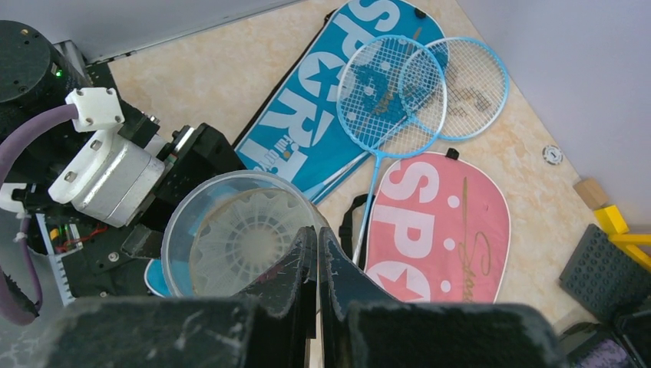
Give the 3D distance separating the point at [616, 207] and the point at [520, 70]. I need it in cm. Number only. 31.0
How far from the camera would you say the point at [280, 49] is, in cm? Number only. 62.7
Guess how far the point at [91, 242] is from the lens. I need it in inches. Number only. 19.0
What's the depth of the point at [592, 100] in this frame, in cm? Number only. 55.7
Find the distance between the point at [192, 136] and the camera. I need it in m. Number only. 0.234
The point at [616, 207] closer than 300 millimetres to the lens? No.
